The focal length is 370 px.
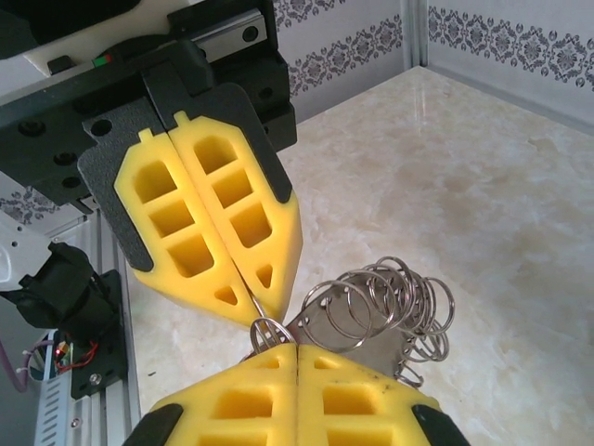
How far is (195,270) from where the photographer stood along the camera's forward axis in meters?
0.11

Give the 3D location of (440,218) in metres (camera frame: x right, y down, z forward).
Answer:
(0.194, -0.011, 0.494)

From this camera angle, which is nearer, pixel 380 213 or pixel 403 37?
pixel 380 213

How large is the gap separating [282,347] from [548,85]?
0.70m

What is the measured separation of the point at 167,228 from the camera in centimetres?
10.6

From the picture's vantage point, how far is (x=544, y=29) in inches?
21.88

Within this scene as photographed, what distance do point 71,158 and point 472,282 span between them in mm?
414

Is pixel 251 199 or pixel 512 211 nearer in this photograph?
pixel 251 199

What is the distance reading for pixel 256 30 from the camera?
0.422 feet

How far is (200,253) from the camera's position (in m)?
0.11

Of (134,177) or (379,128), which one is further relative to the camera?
(379,128)

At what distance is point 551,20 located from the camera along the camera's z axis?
0.54 metres

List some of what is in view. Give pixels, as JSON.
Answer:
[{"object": "keyring", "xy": [380, 308]}]

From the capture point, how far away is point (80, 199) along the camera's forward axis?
14.7 centimetres

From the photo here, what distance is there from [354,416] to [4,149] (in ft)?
0.39

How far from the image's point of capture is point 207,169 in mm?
109

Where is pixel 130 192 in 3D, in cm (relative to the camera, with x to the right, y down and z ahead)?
(-4.6, -0.9, 10.0)

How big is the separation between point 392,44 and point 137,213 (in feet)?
2.80
